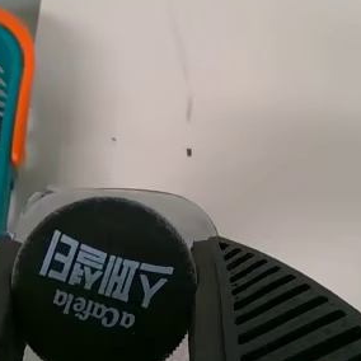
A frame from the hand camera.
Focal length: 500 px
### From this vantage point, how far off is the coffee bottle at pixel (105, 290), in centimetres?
Around 10 cm

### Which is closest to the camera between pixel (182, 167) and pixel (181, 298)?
Pixel (181, 298)

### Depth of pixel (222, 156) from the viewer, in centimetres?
Around 39 cm

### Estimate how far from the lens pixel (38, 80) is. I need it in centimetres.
Around 39 cm

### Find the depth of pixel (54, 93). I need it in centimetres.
Around 39 cm

